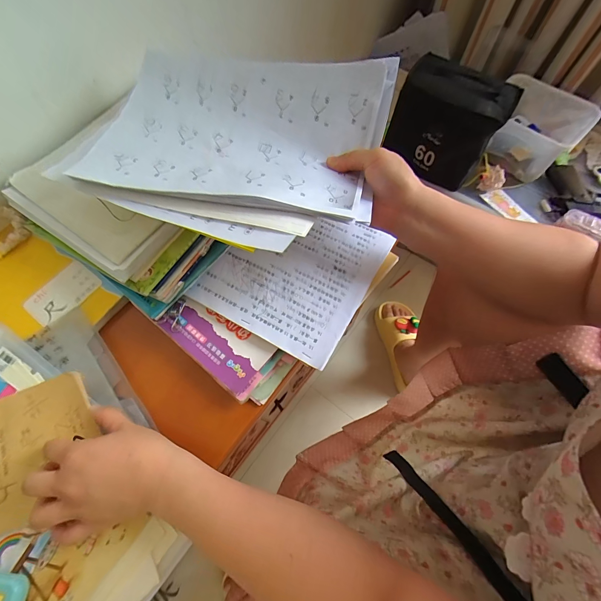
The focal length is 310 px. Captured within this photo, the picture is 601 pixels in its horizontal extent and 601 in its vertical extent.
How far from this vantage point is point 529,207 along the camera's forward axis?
69.5 cm

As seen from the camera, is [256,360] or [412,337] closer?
[256,360]

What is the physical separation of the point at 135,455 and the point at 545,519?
1.057ft

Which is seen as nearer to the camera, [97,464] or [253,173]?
[97,464]

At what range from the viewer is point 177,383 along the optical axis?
0.368m

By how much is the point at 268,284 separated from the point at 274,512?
0.235m

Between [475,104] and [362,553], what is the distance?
671 mm

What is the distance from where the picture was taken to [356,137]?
1.173 feet

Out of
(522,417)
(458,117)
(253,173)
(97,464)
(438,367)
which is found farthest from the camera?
(458,117)

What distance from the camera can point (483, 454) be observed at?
1.423 ft

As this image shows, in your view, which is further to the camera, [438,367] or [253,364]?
[438,367]

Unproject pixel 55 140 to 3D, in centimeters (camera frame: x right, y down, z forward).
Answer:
(-33.4, -21.7, 43.5)

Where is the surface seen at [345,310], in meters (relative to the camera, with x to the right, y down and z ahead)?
(0.052, 0.013, 0.366)

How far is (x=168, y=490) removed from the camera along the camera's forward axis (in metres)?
0.254

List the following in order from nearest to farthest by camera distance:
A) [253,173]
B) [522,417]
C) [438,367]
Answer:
[253,173] < [522,417] < [438,367]

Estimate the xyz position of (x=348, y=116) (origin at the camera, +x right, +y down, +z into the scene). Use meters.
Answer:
(0.052, -0.199, 0.353)

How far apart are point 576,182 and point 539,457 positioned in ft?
2.171

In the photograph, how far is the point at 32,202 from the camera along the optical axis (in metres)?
0.381

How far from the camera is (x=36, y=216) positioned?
377mm

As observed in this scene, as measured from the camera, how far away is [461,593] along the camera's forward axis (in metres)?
0.268

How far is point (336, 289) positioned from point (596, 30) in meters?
0.954

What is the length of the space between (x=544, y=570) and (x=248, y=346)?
0.311 metres

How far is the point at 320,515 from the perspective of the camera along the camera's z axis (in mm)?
256
